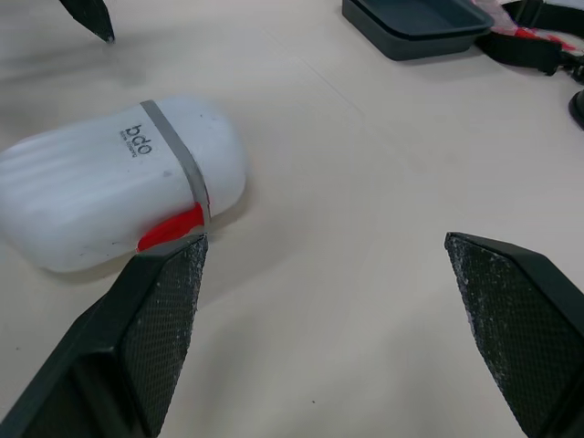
The camera is separated from the spot at column 187, row 183 by 16.4 centimetres.
The camera is separated from the spot at column 113, row 296 by 6.4 centimetres.
The camera is separated from the spot at column 131, row 325 by 5.8 centimetres.
The camera is separated from the spot at column 166, row 147 by 16.6 centimetres.
The camera is separated from the spot at column 208, row 155 by 17.0 centimetres.
